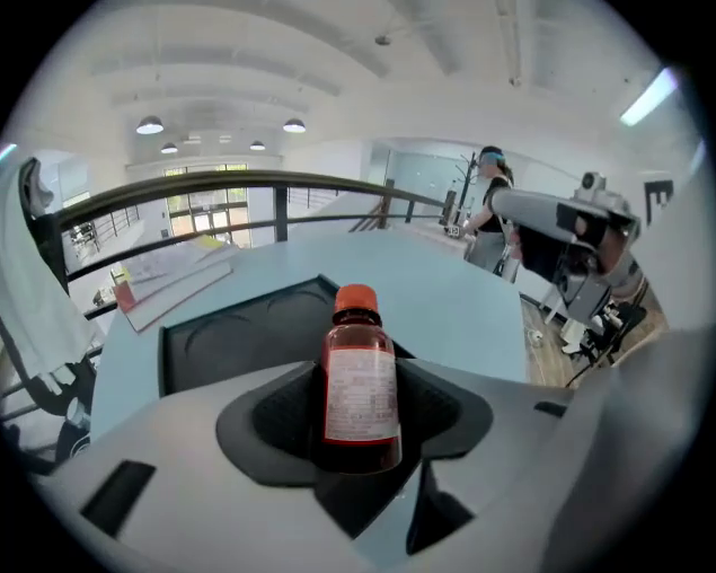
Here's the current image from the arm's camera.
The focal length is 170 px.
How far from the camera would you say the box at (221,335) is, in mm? 159 mm
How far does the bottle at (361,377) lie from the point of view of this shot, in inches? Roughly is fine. 3 in
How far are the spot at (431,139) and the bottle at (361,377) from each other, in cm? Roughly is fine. 443 cm
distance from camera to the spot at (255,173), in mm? 553 mm
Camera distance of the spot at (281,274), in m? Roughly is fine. 0.42 m
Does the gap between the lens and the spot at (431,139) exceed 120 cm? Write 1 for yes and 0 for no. 1
